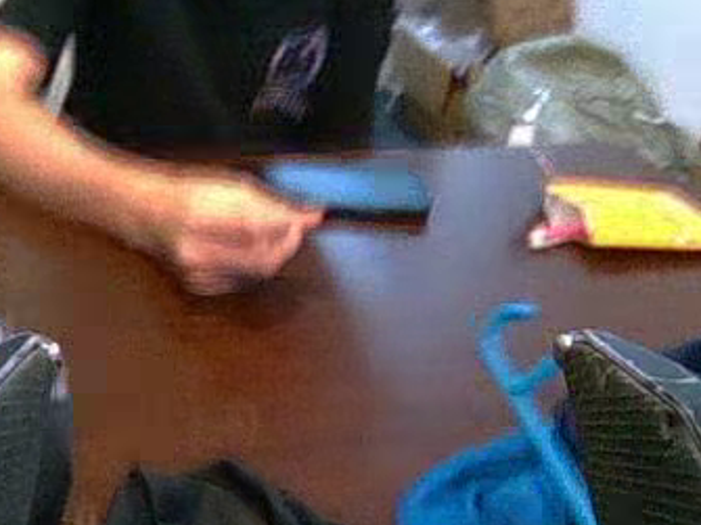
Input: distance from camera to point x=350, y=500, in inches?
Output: 17.3
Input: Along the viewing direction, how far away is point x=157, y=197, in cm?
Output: 57.9
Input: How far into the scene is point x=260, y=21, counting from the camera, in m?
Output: 0.828
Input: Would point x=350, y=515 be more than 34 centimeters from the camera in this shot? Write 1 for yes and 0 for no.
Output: 1
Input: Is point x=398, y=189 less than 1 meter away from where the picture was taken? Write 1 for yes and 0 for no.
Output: 1
